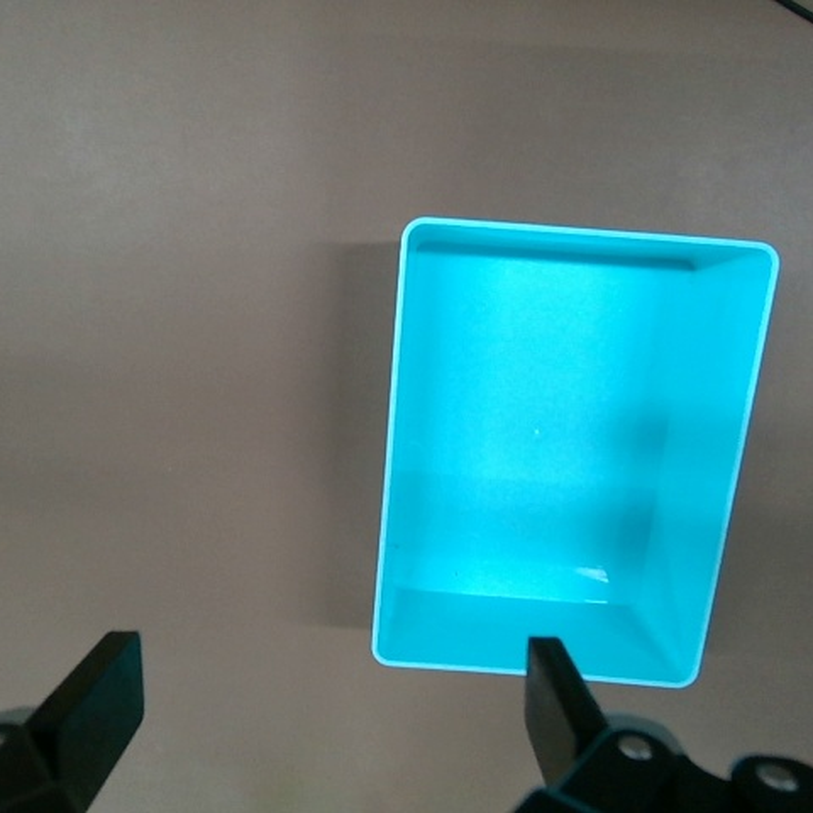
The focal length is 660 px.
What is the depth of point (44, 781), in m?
0.098
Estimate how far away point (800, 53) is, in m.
0.472
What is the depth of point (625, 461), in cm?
54.4
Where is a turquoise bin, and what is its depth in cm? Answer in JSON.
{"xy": [576, 365], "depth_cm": 52.8}
